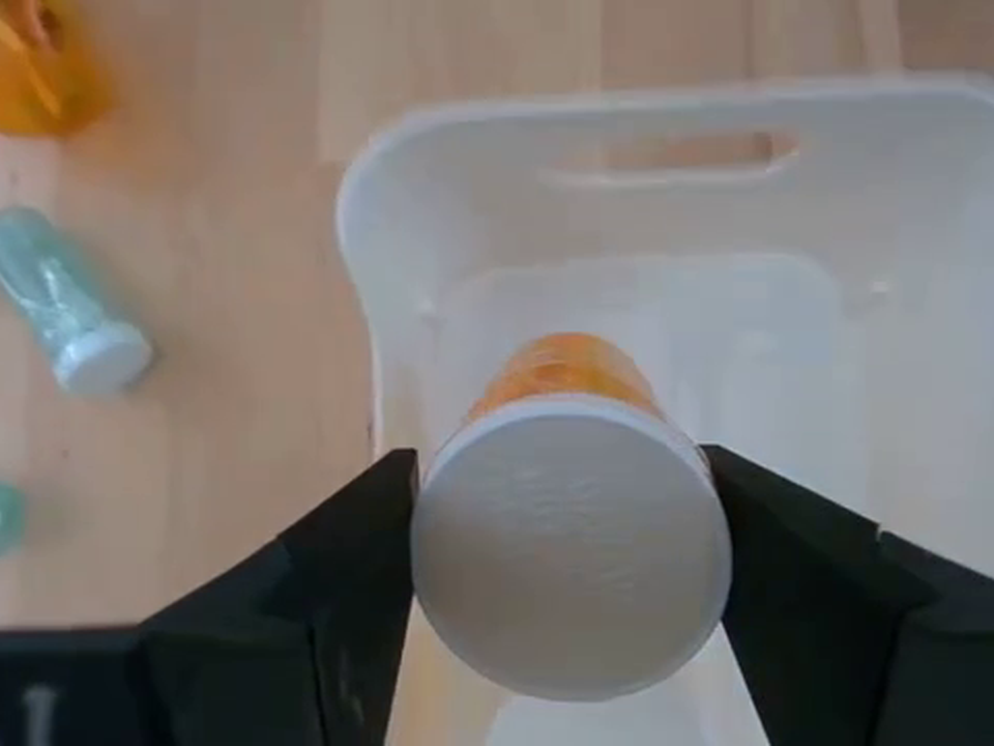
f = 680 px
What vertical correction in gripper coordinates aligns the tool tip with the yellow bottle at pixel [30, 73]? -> Up: 6.9 centimeters
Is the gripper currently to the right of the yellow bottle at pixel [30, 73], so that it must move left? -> Yes
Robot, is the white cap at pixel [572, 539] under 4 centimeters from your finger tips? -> Yes
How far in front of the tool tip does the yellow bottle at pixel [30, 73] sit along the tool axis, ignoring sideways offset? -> 13.8 centimeters
